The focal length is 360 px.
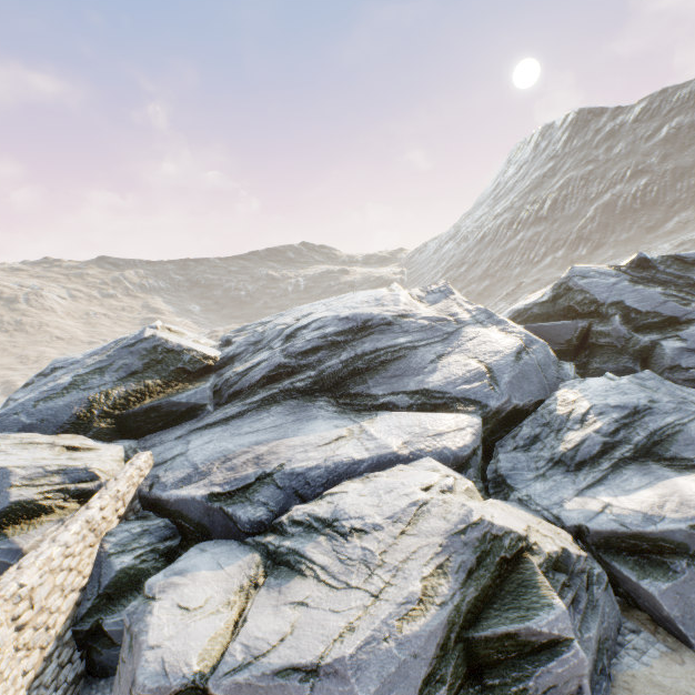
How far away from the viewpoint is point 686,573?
670 cm

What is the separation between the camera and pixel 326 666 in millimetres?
4122

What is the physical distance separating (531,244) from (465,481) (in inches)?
3323

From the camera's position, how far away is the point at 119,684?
5797mm

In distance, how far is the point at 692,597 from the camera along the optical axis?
658 cm

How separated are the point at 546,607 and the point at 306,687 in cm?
330

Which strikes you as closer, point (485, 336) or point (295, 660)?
point (295, 660)

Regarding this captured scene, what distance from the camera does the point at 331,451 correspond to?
9459mm

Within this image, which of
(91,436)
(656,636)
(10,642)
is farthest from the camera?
(91,436)

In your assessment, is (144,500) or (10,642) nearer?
(10,642)

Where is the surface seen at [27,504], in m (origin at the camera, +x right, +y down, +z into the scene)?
(-7.42, 3.65, 8.23)

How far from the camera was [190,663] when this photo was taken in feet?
16.0

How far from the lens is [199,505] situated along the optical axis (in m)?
8.64

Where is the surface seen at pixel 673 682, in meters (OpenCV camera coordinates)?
(5.53, 5.68, 6.02)

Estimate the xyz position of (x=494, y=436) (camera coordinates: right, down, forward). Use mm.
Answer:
(4734, 2884, 11417)

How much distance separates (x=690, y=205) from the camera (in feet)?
197

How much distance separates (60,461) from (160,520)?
3.08 meters

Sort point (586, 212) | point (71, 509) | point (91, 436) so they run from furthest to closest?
1. point (586, 212)
2. point (91, 436)
3. point (71, 509)

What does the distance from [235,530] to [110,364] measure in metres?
9.61

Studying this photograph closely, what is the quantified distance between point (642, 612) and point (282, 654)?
7586mm

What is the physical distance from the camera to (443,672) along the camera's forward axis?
4.27 m

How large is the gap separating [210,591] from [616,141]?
10848 cm
